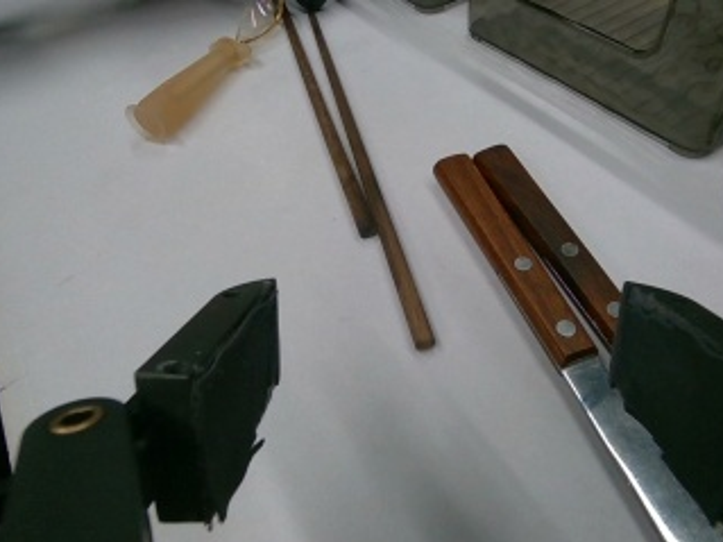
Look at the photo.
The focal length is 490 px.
Give me the width of the knife handles, please. Report lengths in mm. Number only.
15

